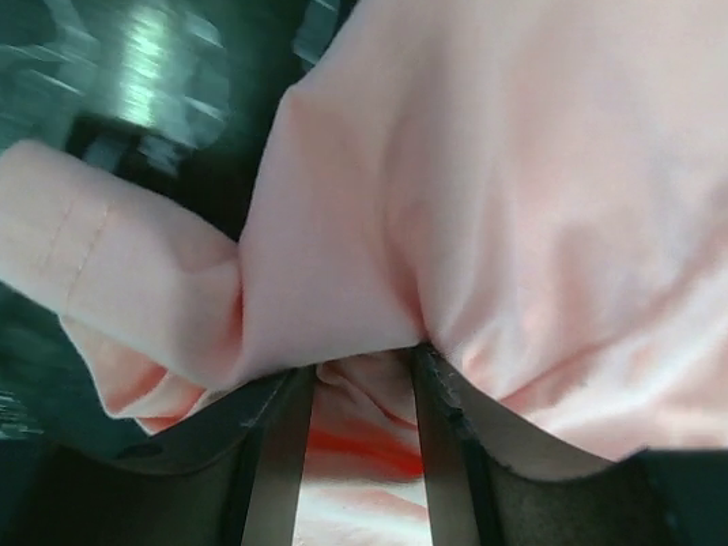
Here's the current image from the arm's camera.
Range to pixel x=119, y=159?
[A] 4.7 inches [B] 2.2 inches
Answer: [A] 4.7 inches
Range to the pink shirt at pixel x=542, y=165?
[A] 3.3 inches [B] 5.1 inches
Answer: [B] 5.1 inches
Range to pixel x=391, y=52?
[A] 2.5 inches [B] 4.6 inches
Answer: [B] 4.6 inches
Range to pixel x=366, y=258?
[A] 7.7 inches [B] 5.1 inches
Answer: [B] 5.1 inches
Range to pixel x=177, y=320?
[A] 9.7 inches [B] 4.6 inches
Answer: [B] 4.6 inches
Range to pixel x=344, y=134?
[A] 4.8 inches [B] 7.2 inches
Answer: [A] 4.8 inches
